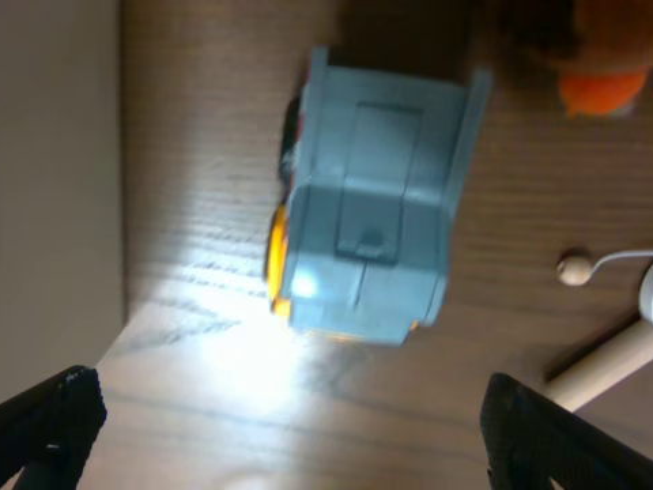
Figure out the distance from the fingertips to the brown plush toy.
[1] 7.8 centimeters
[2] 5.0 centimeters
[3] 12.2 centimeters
[3]
